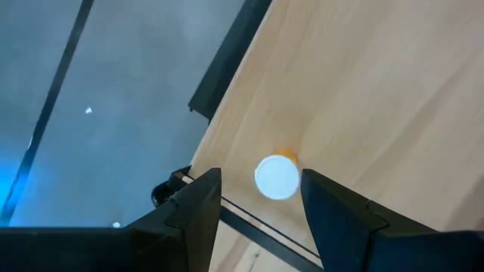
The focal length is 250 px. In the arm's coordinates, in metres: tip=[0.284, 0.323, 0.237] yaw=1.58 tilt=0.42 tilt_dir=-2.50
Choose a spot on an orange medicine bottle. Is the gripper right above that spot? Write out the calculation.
Orange medicine bottle: pixel (277, 177)
Spot straight below the gripper: (280, 165)
Error right in the picture ≈ -0.003 m
Error up in the picture ≈ -0.009 m
Picture right, in the arm's axes = (cos(yaw), sin(yaw)) = (cos(1.58), sin(1.58)) = (-0.009, 1.000)
Picture up, in the arm's axes = (-sin(yaw), cos(yaw)) = (-1.000, -0.009)
Move = error right × picture right + error up × picture up = -0.003 × (-0.009, 1.000) + (-0.009) × (-1.000, -0.009) = (0.009, -0.003) m
New position = tip + move = (0.284, 0.323) + (0.009, -0.003) = (0.293, 0.320) m
Length of the move = √(0.009² + (-0.003)²) = 0.009 m
Lined up (within 0.02 m)? 0.009 < 0.02, so yes
